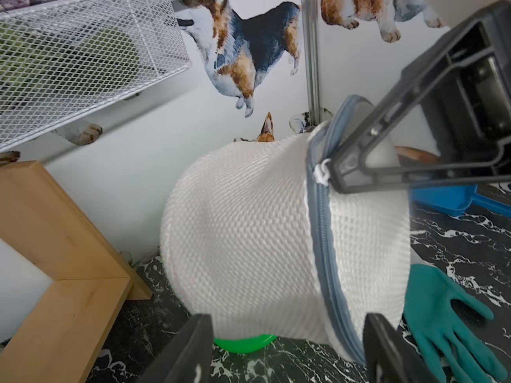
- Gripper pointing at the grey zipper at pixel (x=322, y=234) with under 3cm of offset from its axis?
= Yes
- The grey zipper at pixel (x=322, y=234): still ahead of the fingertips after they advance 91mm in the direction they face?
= No
